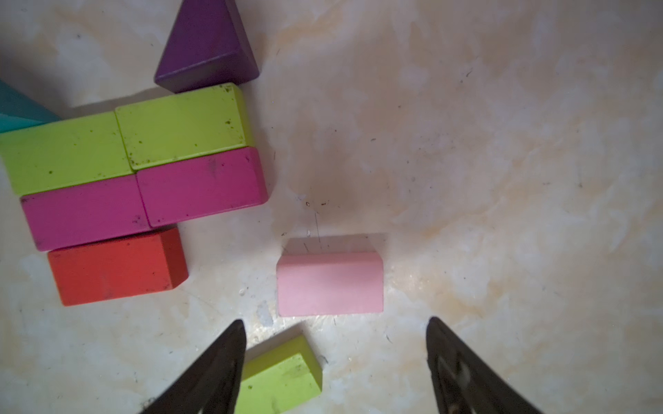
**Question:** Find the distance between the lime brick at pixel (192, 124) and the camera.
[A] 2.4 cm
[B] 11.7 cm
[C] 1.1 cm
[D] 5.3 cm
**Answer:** [B]

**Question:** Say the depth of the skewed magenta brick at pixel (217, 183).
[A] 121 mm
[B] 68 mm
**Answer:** [A]

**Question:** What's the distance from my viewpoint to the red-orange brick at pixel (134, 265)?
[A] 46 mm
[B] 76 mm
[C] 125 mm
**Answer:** [C]

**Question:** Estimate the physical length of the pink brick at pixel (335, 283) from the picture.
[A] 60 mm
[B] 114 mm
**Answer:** [A]

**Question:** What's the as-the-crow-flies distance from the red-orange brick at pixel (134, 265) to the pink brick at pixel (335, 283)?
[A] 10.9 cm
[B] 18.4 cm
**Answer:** [A]

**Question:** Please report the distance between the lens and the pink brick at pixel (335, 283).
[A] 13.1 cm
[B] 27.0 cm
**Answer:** [A]

